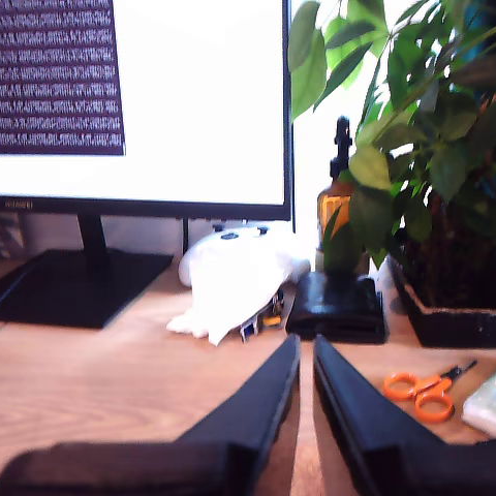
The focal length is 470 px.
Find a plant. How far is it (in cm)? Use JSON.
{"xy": [490, 131], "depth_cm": 34.8}
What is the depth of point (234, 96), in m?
0.414
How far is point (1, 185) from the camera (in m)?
0.477
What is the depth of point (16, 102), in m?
0.449
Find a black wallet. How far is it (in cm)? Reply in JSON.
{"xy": [338, 307], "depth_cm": 45.5}
